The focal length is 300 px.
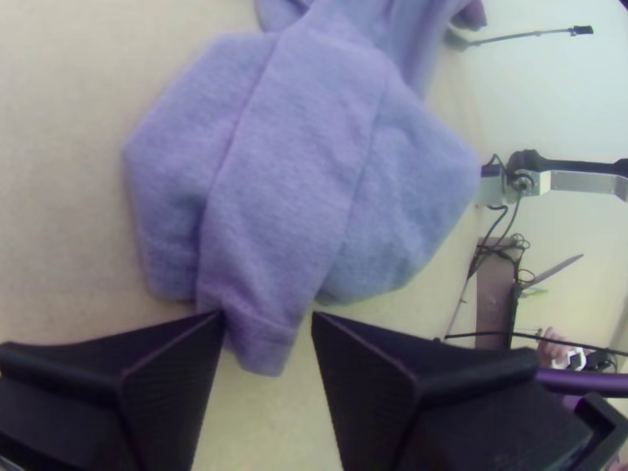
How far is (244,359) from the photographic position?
10.7 cm

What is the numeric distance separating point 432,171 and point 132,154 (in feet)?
0.452

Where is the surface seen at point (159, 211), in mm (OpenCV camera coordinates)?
(-53, -9, 93)

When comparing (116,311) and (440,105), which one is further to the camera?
(440,105)

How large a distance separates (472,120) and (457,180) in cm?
52.7

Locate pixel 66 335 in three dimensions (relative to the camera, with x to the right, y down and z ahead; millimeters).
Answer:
(-88, 37, 77)

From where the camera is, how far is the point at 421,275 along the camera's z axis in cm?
29.4

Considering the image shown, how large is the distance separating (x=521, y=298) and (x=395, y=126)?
3.093ft

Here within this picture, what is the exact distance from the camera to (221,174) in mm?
98

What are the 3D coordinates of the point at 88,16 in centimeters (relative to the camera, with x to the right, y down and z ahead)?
(-9.0, -9.6, 7.4)

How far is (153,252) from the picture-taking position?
0.097 m

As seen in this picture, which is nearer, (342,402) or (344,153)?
(342,402)

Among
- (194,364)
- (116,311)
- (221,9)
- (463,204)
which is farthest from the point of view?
(463,204)

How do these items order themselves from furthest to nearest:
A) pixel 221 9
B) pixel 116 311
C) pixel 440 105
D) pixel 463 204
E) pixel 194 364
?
pixel 440 105 → pixel 463 204 → pixel 221 9 → pixel 116 311 → pixel 194 364

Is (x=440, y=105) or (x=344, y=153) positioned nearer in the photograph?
(x=344, y=153)

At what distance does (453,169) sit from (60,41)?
197 millimetres

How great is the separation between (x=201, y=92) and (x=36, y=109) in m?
0.067

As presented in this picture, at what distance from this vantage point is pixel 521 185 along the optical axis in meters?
0.434

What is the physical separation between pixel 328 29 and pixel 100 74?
12.5cm

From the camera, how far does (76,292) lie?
3.20 inches

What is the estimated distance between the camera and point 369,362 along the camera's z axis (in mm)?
62

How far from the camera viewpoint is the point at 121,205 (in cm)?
9.5

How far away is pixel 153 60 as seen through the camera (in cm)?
10.0
